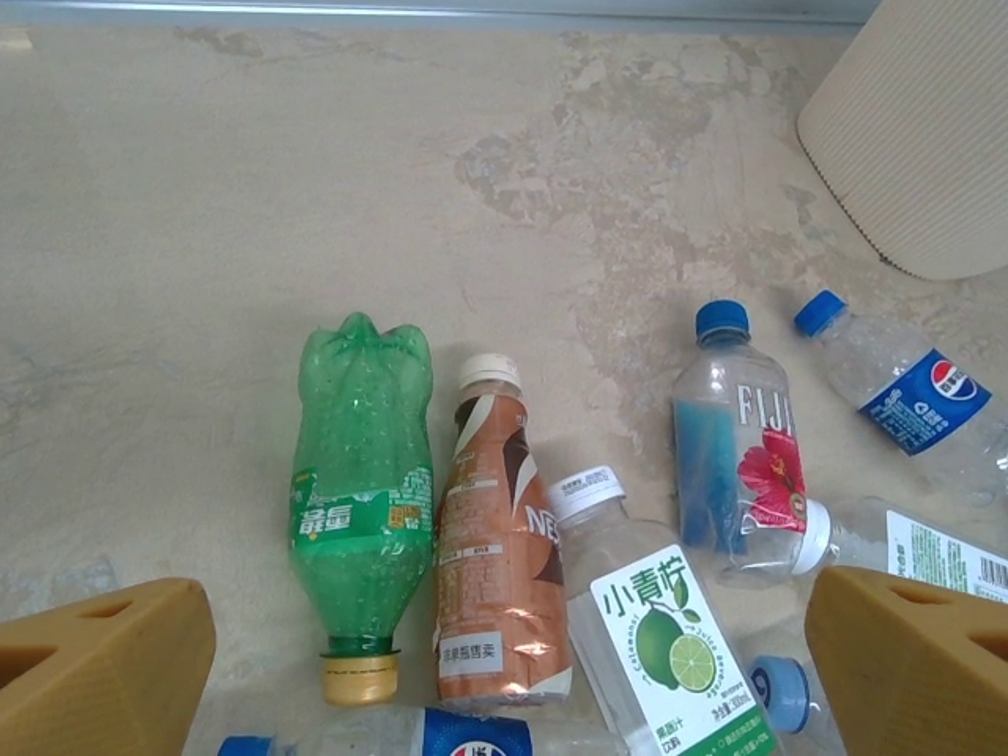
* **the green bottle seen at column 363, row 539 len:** 16.0 cm
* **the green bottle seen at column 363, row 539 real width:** 5.7 cm
